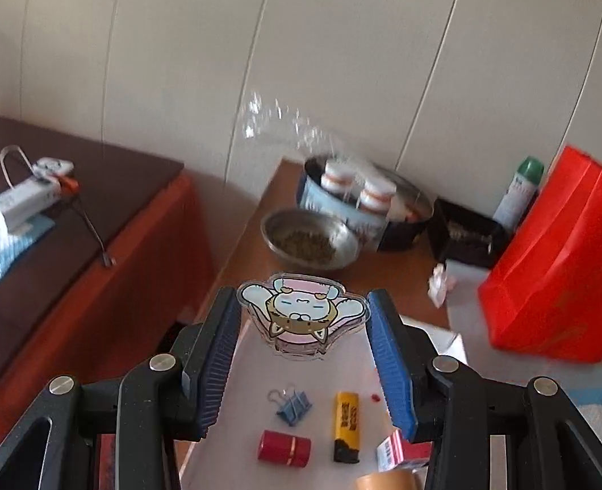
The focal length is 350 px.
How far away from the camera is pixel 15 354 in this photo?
315mm

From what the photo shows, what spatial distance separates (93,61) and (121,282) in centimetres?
61.9

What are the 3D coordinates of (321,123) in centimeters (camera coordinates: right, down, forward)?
(4.6, -27.1, 74.9)

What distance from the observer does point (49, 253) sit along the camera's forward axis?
46.1cm

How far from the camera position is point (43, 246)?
466 millimetres

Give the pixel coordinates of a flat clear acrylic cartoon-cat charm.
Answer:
[303,312]

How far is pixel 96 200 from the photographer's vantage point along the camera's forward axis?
609 millimetres

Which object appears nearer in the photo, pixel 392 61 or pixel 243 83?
pixel 392 61

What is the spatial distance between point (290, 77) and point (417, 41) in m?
0.29

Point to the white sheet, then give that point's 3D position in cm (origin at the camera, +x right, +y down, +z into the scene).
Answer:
[249,485], at (-4.2, 20.3, 24.2)

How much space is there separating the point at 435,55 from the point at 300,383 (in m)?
0.68

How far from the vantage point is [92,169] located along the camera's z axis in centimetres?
68.8

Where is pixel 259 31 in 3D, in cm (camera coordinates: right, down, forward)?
(-9.1, -45.6, 65.0)

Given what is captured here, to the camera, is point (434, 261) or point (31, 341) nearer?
point (31, 341)

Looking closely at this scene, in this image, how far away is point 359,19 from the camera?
61.1 cm

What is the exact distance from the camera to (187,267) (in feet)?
2.79

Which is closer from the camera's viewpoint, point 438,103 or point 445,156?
point 438,103

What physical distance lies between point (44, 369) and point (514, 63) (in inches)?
40.06

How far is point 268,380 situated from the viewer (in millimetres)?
338
